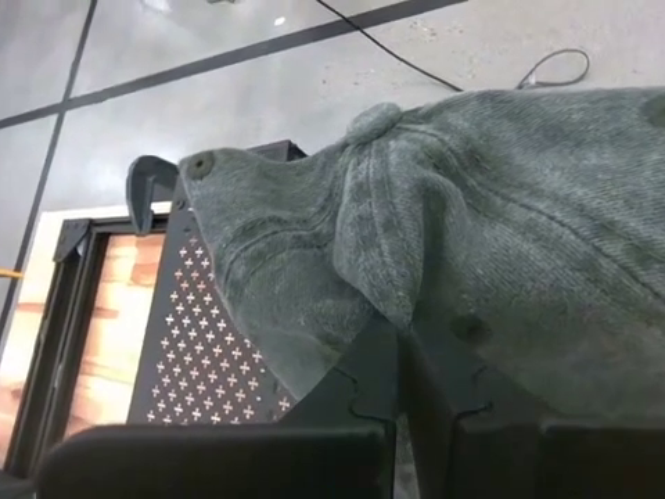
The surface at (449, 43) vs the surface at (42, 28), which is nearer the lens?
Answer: the surface at (449, 43)
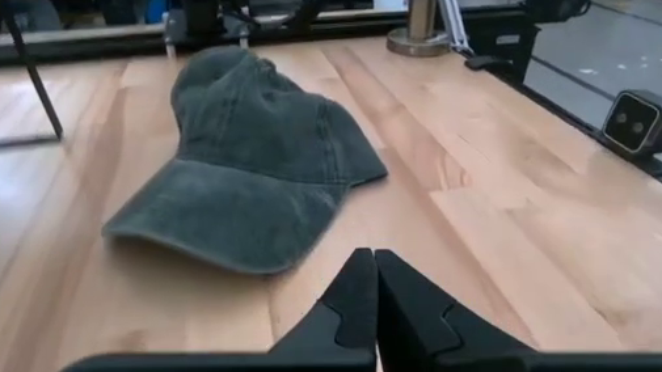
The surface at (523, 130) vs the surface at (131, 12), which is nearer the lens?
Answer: the surface at (523, 130)
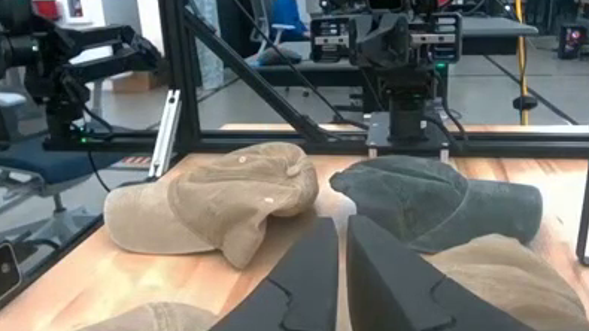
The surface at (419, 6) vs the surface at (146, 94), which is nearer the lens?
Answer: the surface at (419, 6)
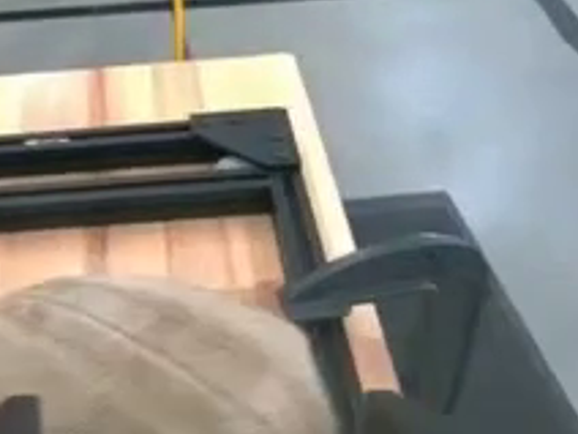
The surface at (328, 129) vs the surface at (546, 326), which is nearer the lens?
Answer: the surface at (546, 326)
